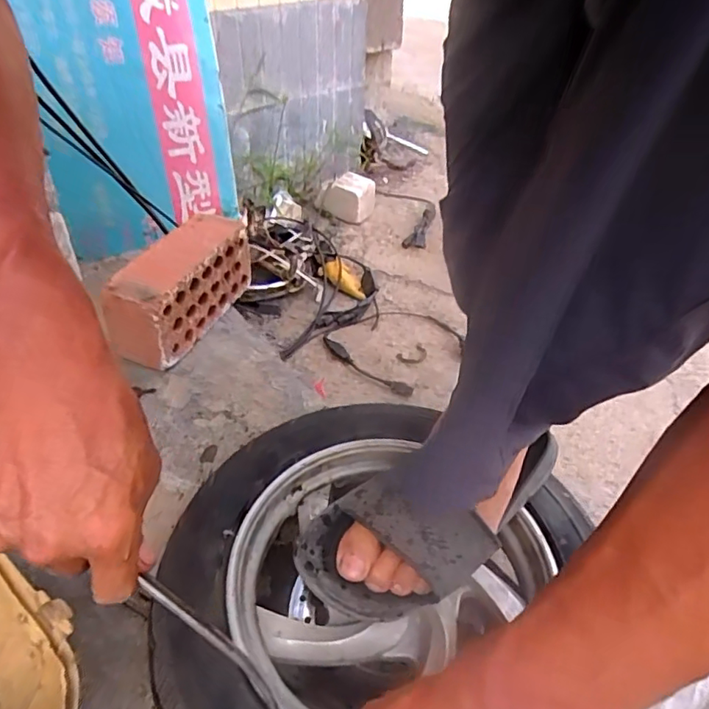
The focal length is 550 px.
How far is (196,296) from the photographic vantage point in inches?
29.56

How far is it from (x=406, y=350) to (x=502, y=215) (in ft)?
2.642

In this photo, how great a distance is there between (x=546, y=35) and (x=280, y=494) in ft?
1.561

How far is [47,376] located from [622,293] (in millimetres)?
269

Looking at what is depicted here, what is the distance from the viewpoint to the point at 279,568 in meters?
0.548

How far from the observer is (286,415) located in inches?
27.13

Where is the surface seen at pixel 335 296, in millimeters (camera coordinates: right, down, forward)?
(-53, -159, 1506)

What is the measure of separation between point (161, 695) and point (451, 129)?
0.625 m

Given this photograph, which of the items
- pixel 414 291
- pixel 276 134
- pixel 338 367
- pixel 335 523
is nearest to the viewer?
pixel 335 523

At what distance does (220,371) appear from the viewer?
0.746 m

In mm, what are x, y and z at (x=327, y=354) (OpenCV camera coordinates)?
(-66, -1, 1360)

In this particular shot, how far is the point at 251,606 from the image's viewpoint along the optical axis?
1.480 feet

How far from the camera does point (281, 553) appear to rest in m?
0.556

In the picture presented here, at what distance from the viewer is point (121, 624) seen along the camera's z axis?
0.488 m

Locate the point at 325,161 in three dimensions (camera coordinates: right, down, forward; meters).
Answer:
(-0.101, -0.674, 1.935)

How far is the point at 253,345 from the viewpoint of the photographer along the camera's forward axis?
2.591 ft

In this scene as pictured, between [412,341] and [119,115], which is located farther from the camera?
[412,341]

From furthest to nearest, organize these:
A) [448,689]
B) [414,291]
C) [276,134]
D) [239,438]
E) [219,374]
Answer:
1. [276,134]
2. [414,291]
3. [219,374]
4. [239,438]
5. [448,689]

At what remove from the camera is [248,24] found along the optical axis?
5.030ft

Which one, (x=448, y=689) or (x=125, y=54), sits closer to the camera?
(x=448, y=689)

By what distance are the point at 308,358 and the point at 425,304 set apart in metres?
0.381

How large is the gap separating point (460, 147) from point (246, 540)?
48.9cm

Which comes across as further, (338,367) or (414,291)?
(414,291)
